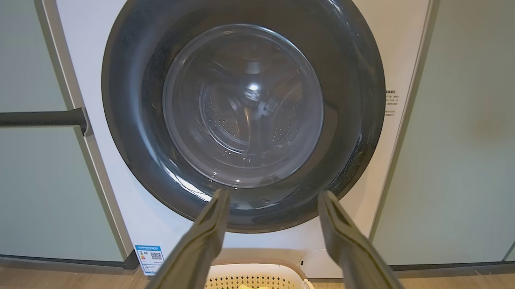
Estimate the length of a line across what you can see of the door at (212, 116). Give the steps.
Actual size ≈ 47.9 cm
Opposite edges: (105, 116), (383, 116)
Size in pixels = 383 - 105 = 278 px
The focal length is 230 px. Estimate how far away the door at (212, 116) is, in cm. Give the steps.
Depth = focal length × actual size / size in pixels = 230 × 47.9 / 278 = 39.6 cm
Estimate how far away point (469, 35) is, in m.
0.36
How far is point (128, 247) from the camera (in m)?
0.60
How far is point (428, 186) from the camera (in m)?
0.50
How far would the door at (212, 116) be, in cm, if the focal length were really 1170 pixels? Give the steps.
Depth = focal length × actual size / size in pixels = 1170 × 47.9 / 278 = 201.6 cm
